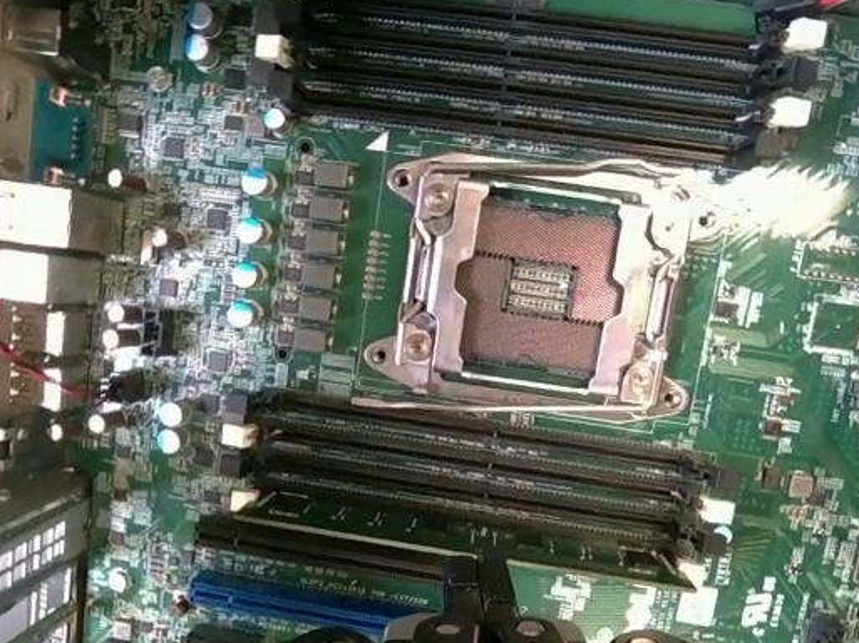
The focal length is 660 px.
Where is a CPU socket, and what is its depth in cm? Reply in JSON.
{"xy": [546, 265], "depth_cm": 20.3}
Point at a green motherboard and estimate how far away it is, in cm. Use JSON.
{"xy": [821, 287], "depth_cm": 19.7}
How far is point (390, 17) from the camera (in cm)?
19.7
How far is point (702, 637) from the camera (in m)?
0.216
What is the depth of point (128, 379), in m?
0.210
